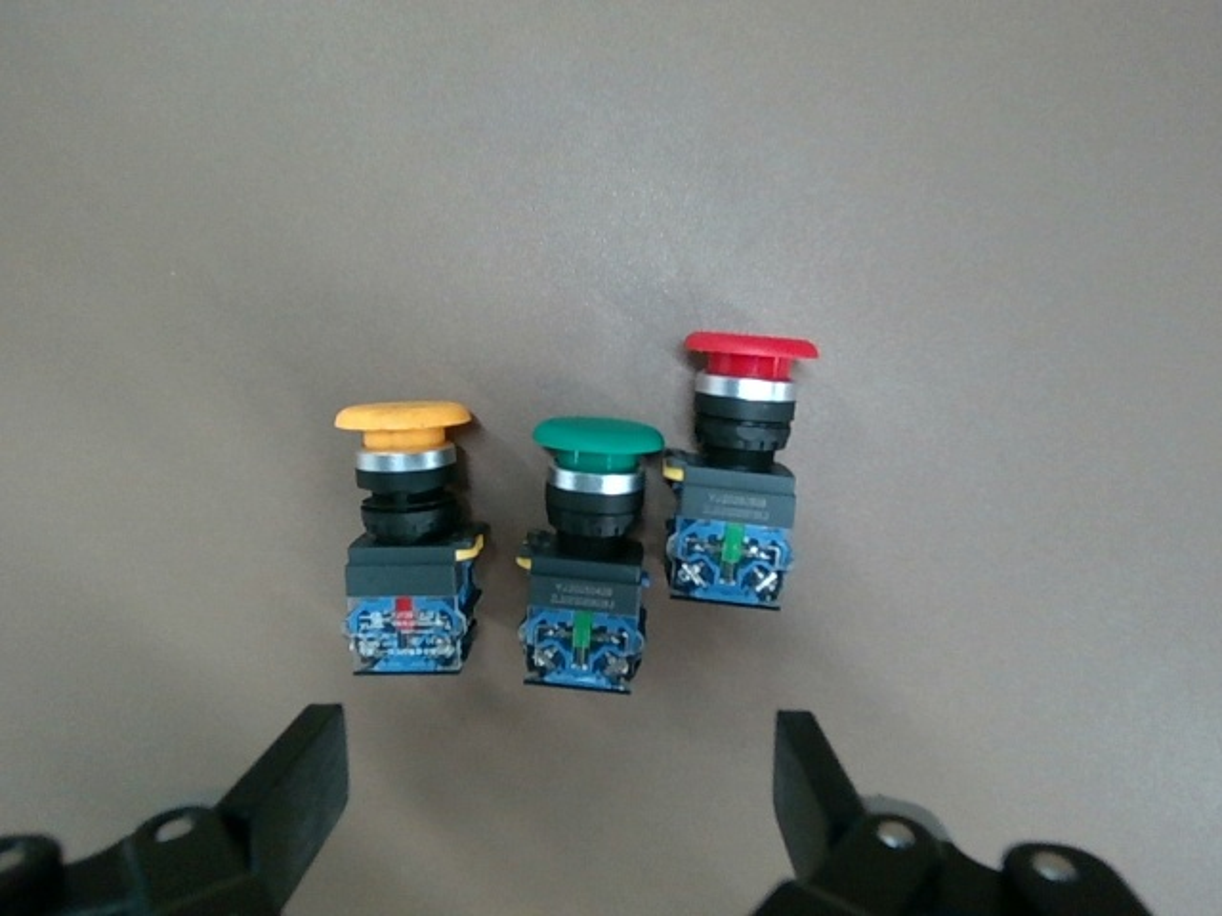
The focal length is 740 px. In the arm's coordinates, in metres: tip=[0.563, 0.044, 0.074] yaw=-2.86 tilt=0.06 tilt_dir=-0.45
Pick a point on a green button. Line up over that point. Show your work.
Green button: pixel (594, 554)
Going straight down, the gripper lands at: (585, 650)
Offset right in the picture ≈ 0.003 m
Offset up in the picture ≈ 0.028 m
Picture right, in the arm's axes = (cos(yaw), sin(yaw)) = (cos(-2.86), sin(-2.86)) = (-0.961, -0.278)
Picture up, in the arm's axes = (-sin(yaw), cos(yaw)) = (0.278, -0.961)
Move = offset right × picture right + offset up × picture up = 0.003 × (-0.961, -0.278) + 0.028 × (0.278, -0.961) = (0.005, -0.028) m
New position = tip + move = (0.563, 0.044) + (0.005, -0.028) = (0.568, 0.016) m
Distance to move = √(0.005² + (-0.028)²) = 0.028 m
Lined up before moving (within 0.02 m)? 0.028 ≥ 0.02, so no
